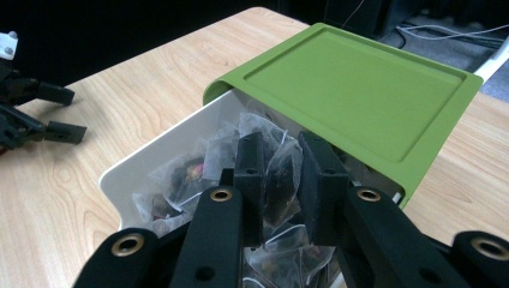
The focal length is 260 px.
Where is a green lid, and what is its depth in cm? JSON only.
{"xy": [382, 100], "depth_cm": 17.0}
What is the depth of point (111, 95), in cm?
39.7
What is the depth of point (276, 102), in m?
0.167
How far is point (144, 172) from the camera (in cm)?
17.7
